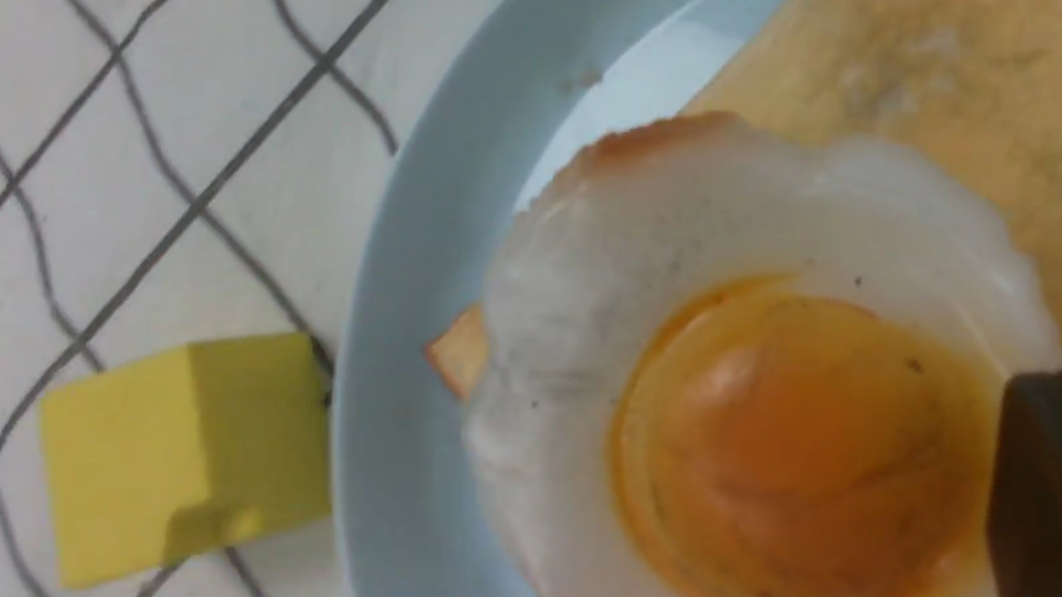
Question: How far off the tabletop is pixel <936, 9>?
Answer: about 2.1 centimetres

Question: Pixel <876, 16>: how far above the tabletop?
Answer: about 2.0 centimetres

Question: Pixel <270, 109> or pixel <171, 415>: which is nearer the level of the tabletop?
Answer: pixel <270, 109>

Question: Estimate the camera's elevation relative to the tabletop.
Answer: about 20.0 centimetres

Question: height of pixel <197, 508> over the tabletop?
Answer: about 3.2 centimetres

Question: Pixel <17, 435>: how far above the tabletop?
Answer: about 0.0 centimetres

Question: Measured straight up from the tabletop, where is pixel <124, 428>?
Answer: about 3.4 centimetres

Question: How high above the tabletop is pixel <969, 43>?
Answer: about 2.2 centimetres

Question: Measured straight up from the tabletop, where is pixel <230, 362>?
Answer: about 2.3 centimetres

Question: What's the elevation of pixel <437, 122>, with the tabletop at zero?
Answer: about 1.5 centimetres

